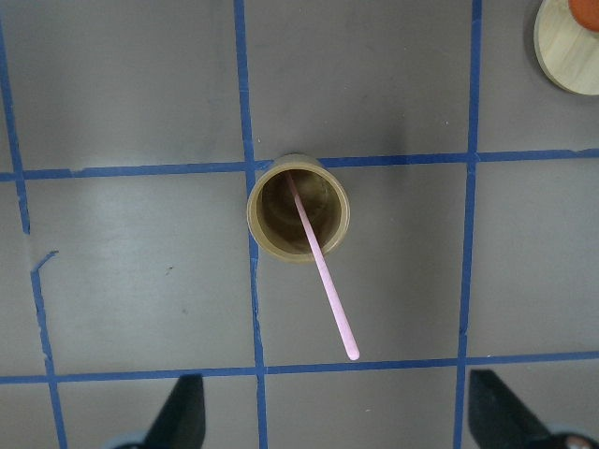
Prompt: What's the depth of the point at [269, 232] in this frame? Tell me briefly.
Response: The depth of the point at [269, 232] is 38.7 centimetres.

Prompt: How far away from the viewer does the point at [270, 64] sit? Use a full sentence.
Response: The point at [270, 64] has a depth from the camera of 44.3 centimetres.

Prompt: Between the point at [395, 349] and the point at [432, 45], what's closest to the camera? Use a full sentence.
Response: The nearer to the camera, of the point at [395, 349] and the point at [432, 45], is the point at [432, 45].

Prompt: Depth of the point at [73, 365] from the viewer? Use a full sentence.
Response: The point at [73, 365] appears at a camera distance of 50.8 centimetres.

